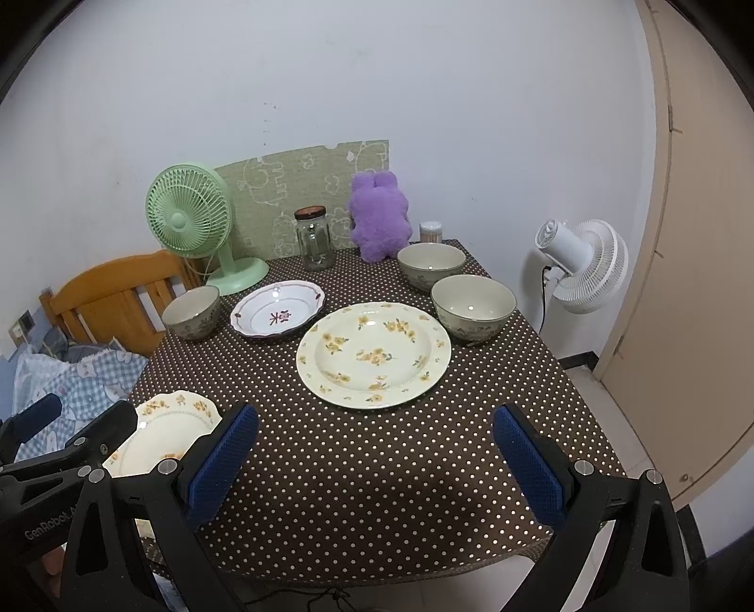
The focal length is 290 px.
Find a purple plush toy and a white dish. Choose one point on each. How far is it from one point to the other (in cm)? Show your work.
Purple plush toy: at (380, 221), depth ~ 60.2 cm
White dish: at (278, 309), depth ~ 50.5 cm
Gap in the image plane ~ 26.6 cm
Depth gap = 60.2 - 50.5 = 9.7 cm
Total distance = sqrt(gap in the image plane**2 + depth gap**2) = sqrt(26.6**2 + 9.7**2) = 28.3 cm
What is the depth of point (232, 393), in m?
0.355
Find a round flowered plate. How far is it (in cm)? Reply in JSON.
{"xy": [373, 353], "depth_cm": 38.8}
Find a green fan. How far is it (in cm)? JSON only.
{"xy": [189, 219], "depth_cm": 44.3}
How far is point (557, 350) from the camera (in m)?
1.078
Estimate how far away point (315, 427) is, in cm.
31.1
